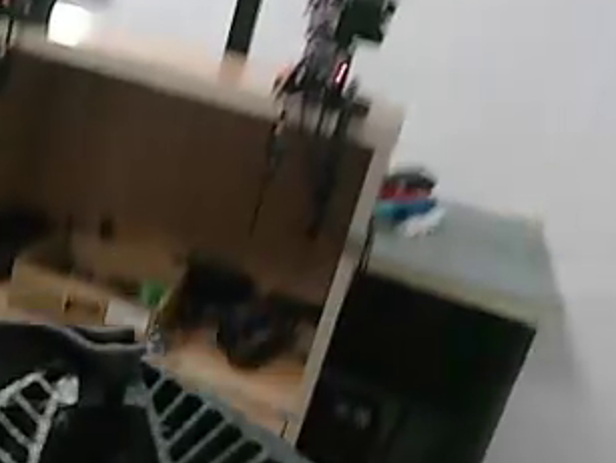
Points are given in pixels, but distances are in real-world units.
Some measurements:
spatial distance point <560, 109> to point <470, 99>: 0.13 meters
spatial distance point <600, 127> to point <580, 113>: 0.03 meters
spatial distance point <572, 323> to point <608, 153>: 0.26 meters
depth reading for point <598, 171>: 1.40 meters
